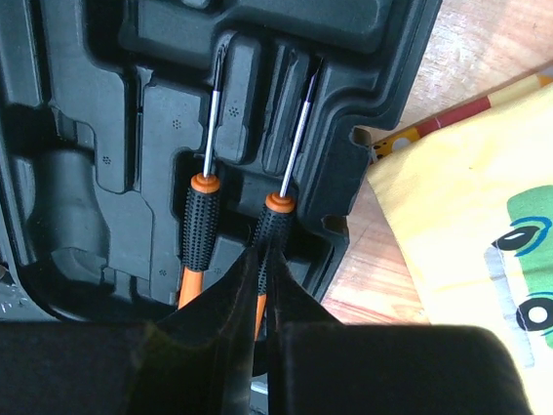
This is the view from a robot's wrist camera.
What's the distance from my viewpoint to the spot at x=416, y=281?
The depth is 168 mm.
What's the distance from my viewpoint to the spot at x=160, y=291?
The depth is 185 mm.
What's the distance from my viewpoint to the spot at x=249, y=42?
The depth is 117 mm.
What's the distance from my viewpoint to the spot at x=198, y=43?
The depth is 131 mm.
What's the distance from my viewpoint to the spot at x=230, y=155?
The depth is 138 mm.
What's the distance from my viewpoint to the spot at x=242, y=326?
The depth is 87 mm.
